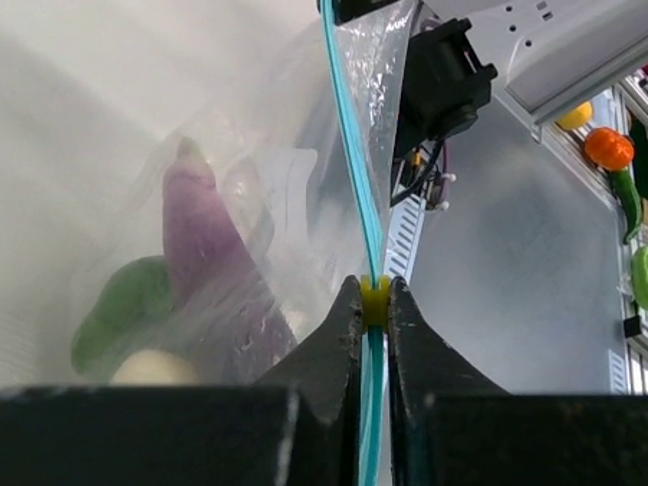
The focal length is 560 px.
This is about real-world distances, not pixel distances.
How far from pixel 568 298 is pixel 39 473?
743 mm

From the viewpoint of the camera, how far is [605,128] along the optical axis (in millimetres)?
910

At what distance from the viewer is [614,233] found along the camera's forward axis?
86.2 centimetres

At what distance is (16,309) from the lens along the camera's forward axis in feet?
1.10

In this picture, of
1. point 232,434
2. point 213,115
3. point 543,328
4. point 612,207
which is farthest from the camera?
point 612,207

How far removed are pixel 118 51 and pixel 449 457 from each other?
471 mm

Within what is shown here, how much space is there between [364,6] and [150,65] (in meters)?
0.31

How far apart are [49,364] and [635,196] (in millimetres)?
918

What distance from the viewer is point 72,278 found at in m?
0.36

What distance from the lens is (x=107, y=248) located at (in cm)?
38.0

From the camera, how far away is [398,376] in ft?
0.28

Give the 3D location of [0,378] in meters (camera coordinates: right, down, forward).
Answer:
(-0.171, 0.072, 0.320)

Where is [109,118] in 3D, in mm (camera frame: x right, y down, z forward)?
(-153, -90, 416)

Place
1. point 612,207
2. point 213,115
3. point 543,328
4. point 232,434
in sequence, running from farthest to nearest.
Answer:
1. point 612,207
2. point 543,328
3. point 213,115
4. point 232,434

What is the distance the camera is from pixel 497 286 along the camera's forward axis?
615mm

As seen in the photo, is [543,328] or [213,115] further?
[543,328]

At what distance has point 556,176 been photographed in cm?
81.7

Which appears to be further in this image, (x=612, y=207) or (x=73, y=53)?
(x=612, y=207)

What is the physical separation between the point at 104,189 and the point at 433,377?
35.6cm

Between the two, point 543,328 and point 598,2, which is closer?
point 598,2

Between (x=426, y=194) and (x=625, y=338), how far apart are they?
38.8 cm

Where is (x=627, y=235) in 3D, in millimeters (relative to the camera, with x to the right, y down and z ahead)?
(500, -13, 876)

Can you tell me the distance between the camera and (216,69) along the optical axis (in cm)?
49.7
